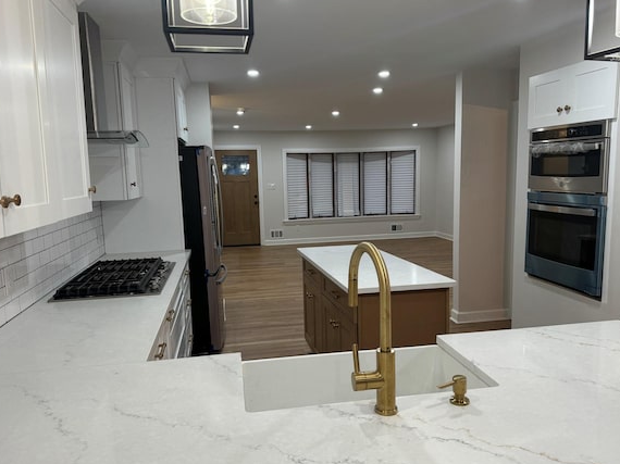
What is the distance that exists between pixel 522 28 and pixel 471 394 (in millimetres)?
2781

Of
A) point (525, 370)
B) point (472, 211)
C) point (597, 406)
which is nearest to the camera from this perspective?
point (597, 406)

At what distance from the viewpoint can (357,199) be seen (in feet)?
32.7

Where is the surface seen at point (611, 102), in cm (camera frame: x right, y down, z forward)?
(173, -74, 258)

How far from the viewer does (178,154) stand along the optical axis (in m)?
3.60

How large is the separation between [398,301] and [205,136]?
2832 millimetres

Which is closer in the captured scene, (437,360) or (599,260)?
(437,360)

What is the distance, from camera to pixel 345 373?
1416 mm

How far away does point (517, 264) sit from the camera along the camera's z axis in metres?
3.66

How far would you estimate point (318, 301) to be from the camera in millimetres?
3336

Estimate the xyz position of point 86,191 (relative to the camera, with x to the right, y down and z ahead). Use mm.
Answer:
(-1023, -184, 2084)

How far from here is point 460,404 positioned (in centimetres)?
102

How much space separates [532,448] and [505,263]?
3797 millimetres

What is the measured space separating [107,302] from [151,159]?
169 cm

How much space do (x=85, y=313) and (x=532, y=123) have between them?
3.12m

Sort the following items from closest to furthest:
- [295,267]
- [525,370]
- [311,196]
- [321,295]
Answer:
[525,370] → [321,295] → [295,267] → [311,196]

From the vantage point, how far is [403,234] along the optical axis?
10113 mm

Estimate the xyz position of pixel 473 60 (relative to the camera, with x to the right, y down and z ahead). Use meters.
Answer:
(1.37, -1.44, 3.78)

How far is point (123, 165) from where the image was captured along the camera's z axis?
116 inches

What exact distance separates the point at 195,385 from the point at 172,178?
8.71ft

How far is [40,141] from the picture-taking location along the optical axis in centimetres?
154

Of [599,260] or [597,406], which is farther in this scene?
[599,260]

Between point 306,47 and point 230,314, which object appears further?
point 230,314
